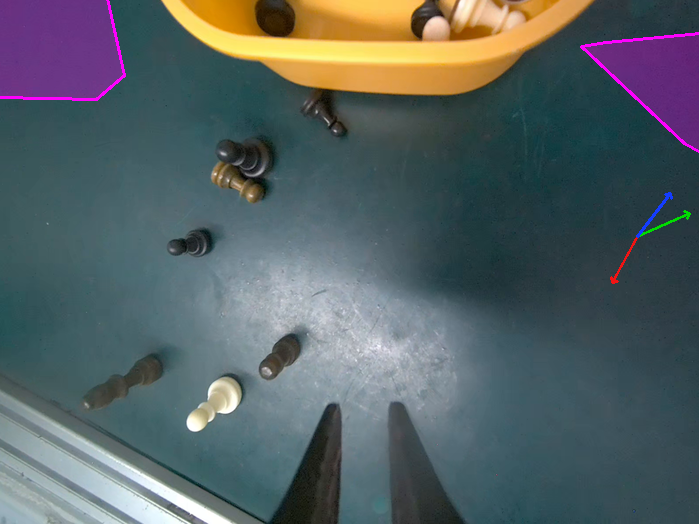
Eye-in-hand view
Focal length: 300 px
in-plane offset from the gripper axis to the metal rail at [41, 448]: Left by 25.3 cm, down by 14.8 cm.
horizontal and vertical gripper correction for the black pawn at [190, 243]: Left by 10.2 cm, up by 1.3 cm.
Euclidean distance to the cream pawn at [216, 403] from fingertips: 13.0 cm.
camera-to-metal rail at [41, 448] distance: 23.9 cm.
